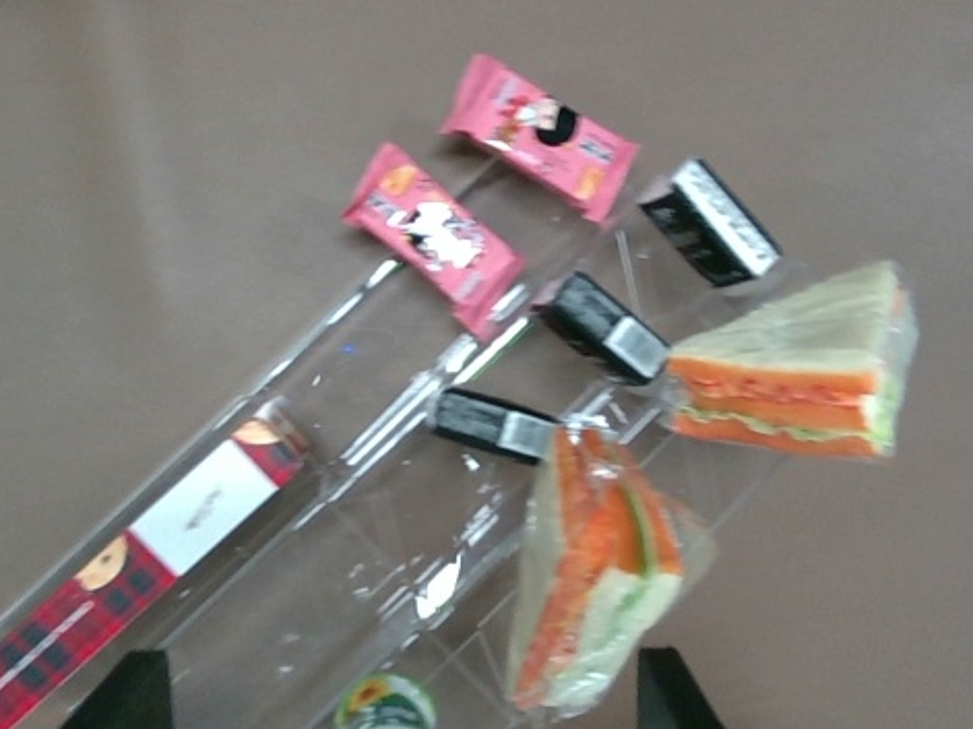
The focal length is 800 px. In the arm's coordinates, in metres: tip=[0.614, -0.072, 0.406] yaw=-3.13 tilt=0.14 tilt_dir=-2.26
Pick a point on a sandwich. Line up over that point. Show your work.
Sandwich: pixel (798, 376)
Where the gripper would land: (398, 448)
Offset right in the image: about 0.179 m
Offset up in the image: about 0.048 m
Image right, in the arm's axes = (cos(yaw), sin(yaw)) = (cos(-3.13), sin(-3.13)) = (-1.000, -0.012)
Image up, in the arm's axes = (-sin(yaw), cos(yaw)) = (0.012, -1.000)
Move = offset right * image right + offset up * image up = 0.179 * (-1.000, -0.012) + 0.048 * (0.012, -1.000) = (-0.178, -0.050) m
New position = tip + move = (0.614, -0.072) + (-0.178, -0.050) = (0.436, -0.122) m
Distance to move = sqrt((-0.178)^2 + (-0.050)^2) = 0.185 m
Lined up already (within 0.02 m)? 0.185 >= 0.02, so no
